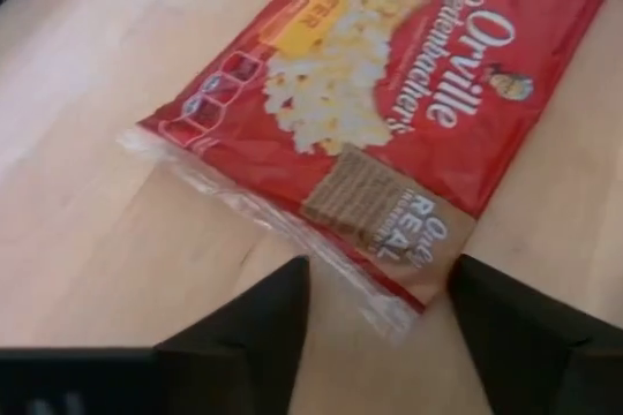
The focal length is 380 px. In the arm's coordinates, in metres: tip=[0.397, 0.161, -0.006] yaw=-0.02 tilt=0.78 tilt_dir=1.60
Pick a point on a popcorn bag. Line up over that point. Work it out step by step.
Popcorn bag: pixel (362, 108)
Going straight down, the gripper lands at: (383, 276)
Gap right in the picture: about -0.005 m
Gap up in the picture: about 0.050 m
Picture right, in the arm's axes = (cos(yaw), sin(yaw)) = (cos(-0.02), sin(-0.02)) = (1.000, -0.020)
Picture up, in the arm's axes = (-sin(yaw), cos(yaw)) = (0.020, 1.000)
Move = gap right * picture right + gap up * picture up = -0.005 * (1.000, -0.020) + 0.050 * (0.020, 1.000) = (-0.004, 0.050) m
Goal = tip + move = (0.397, 0.161) + (-0.004, 0.050) = (0.393, 0.211) m
Length of the move = sqrt((-0.004)^2 + 0.050^2) = 0.050 m
Lined up to begin with (within 0.02 m)? 0.050 >= 0.02, so no
